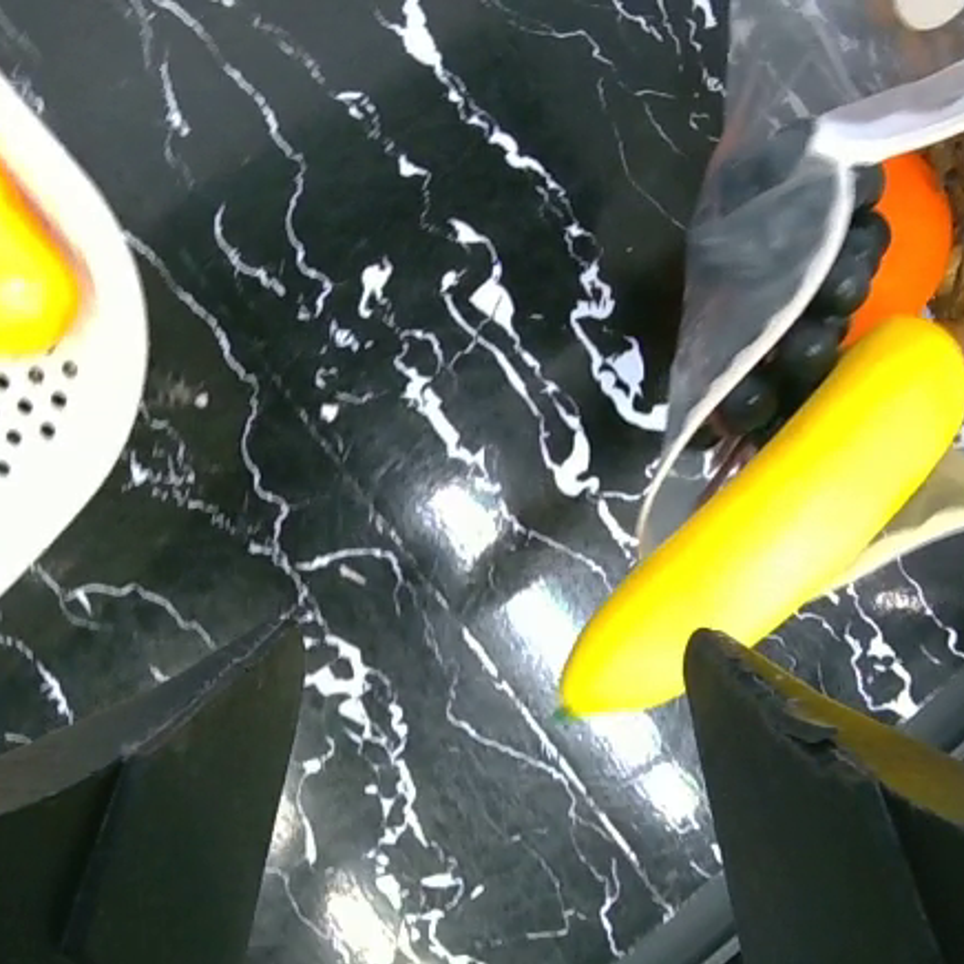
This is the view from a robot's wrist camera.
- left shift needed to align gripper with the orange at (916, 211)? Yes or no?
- No
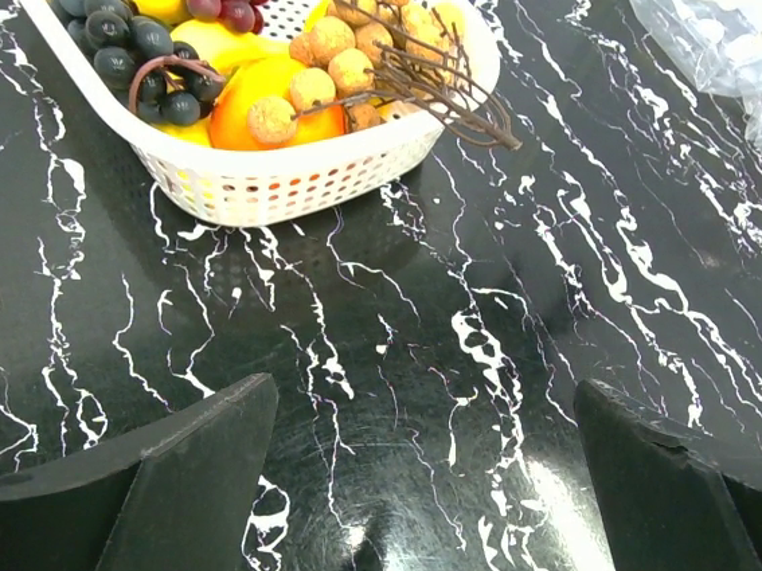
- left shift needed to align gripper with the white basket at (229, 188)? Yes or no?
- Yes
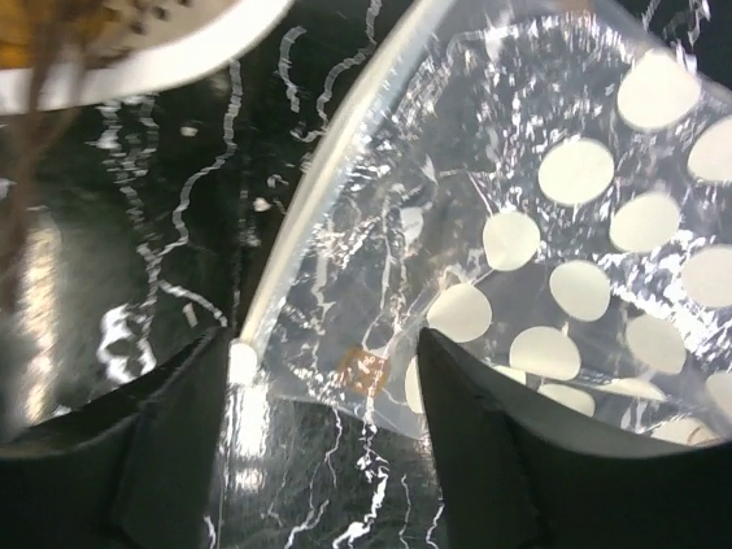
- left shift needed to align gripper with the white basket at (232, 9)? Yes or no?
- Yes
